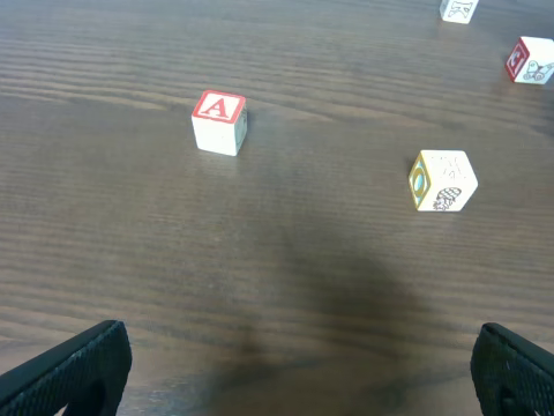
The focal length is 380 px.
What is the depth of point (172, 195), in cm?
24.7
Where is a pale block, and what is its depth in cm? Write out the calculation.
Location: (219, 113)
Opposite edges: (213, 152), (225, 94)
Apparent size = sqrt((225 - 213)**2 + (152 - 94)**2) = 59 px
Actual size ~ 4.1 cm
Depth = focal length * actual size / apparent size = 380 * 4.1 / 59 = 26.4 cm
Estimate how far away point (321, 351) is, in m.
0.196
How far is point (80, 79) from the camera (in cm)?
31.0
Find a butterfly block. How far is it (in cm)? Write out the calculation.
Location: (442, 180)
Opposite edges: (409, 180), (476, 180)
Apparent size = 476 - 409 = 67 px
Actual size ~ 4.3 cm
Depth = focal length * actual size / apparent size = 380 * 4.3 / 67 = 24.4 cm
